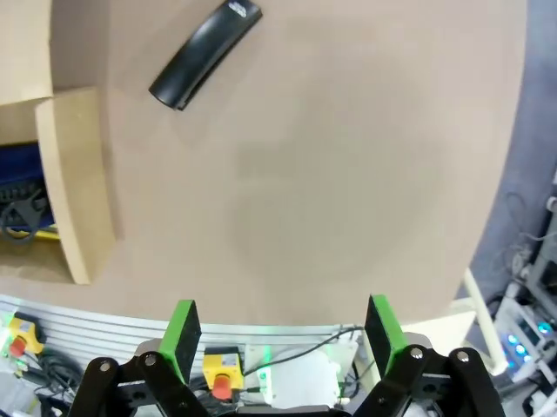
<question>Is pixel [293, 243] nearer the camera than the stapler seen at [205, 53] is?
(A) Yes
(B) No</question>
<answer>B</answer>
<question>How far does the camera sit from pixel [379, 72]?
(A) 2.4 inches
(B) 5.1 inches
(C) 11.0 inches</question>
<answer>C</answer>
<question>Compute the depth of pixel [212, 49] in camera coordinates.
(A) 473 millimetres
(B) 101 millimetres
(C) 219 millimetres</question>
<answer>C</answer>
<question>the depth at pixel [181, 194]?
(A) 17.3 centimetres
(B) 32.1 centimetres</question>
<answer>B</answer>
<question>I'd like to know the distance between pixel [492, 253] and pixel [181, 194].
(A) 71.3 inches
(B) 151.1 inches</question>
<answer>A</answer>
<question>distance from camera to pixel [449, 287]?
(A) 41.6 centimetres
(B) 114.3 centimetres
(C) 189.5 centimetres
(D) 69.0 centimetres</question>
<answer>A</answer>
